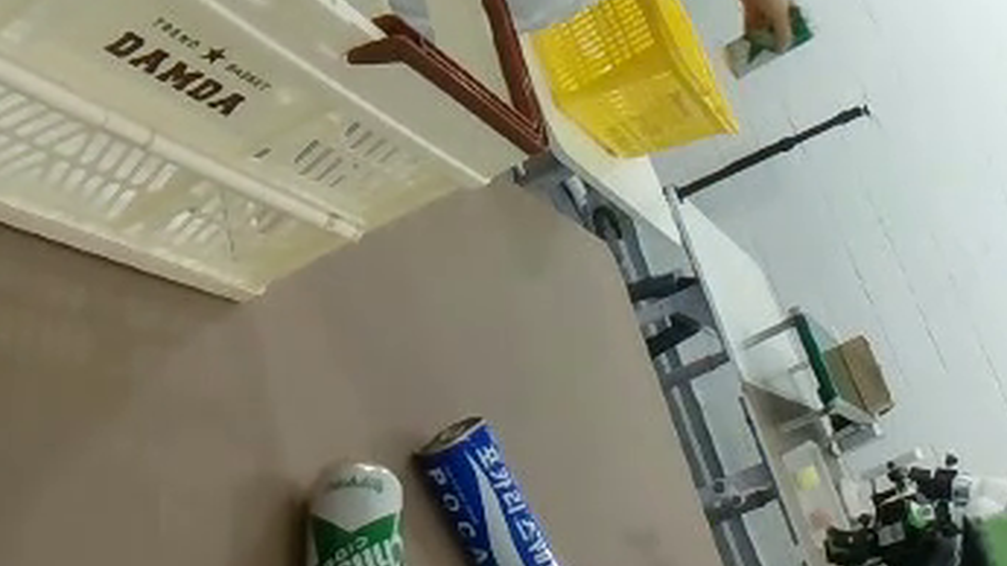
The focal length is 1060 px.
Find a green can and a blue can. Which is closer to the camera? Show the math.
Green can: at (357, 547), depth: about 51.2 cm
Blue can: at (465, 468), depth: about 67.6 cm
Comparison: 51.2 < 67.6
Closer to the camera: green can
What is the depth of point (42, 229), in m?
0.43
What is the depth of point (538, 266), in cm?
109.8
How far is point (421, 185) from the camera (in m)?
0.53
